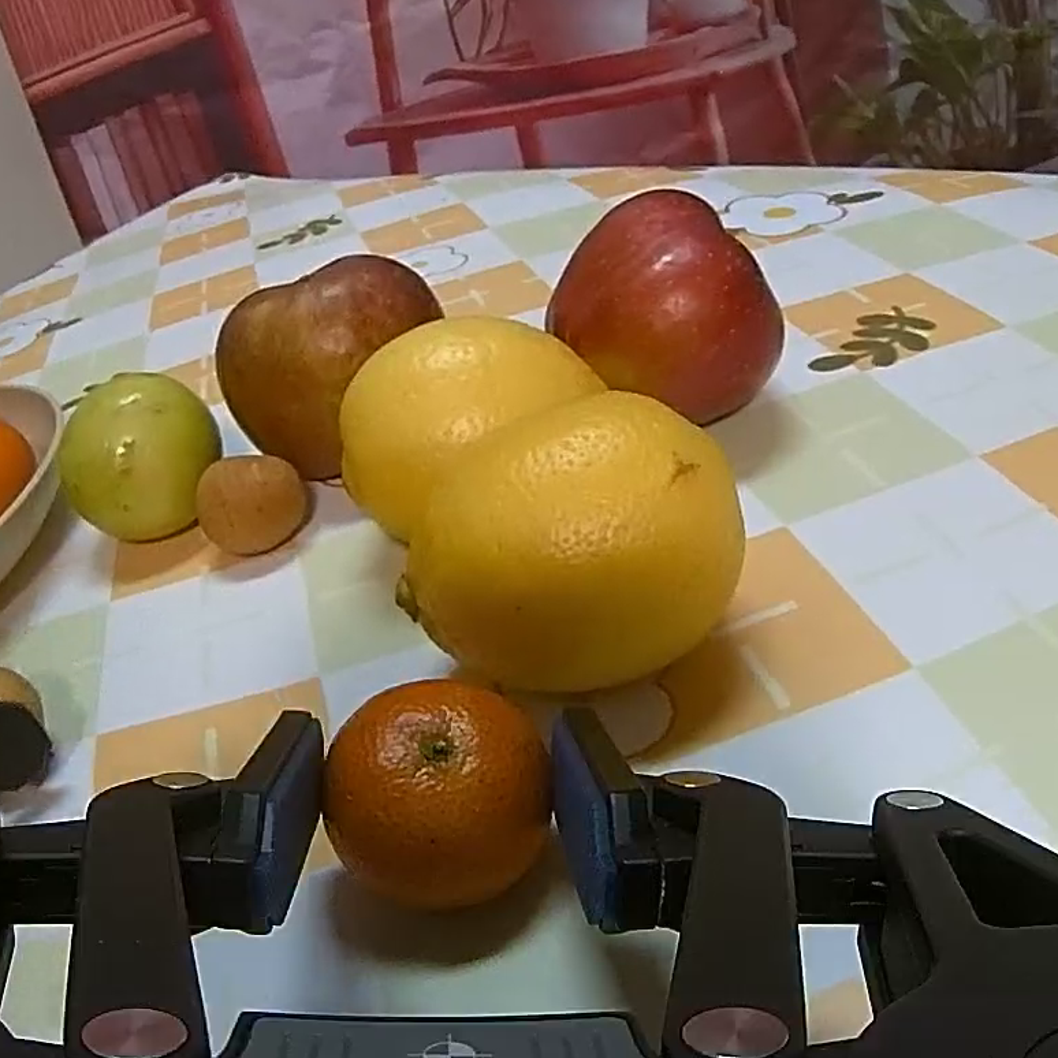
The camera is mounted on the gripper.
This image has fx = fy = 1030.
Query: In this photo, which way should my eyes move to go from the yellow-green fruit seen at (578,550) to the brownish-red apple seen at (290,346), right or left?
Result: left
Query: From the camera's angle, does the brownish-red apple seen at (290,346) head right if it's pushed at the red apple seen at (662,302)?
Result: yes
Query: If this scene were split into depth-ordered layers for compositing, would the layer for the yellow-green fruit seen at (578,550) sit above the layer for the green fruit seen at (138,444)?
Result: yes
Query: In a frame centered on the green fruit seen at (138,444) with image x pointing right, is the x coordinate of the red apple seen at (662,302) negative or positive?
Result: positive
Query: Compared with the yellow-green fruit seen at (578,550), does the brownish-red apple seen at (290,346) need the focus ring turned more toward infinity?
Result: yes
